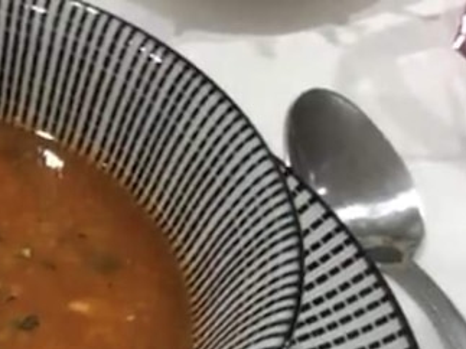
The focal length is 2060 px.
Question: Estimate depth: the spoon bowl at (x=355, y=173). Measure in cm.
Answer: Depth: 53.1 centimetres.

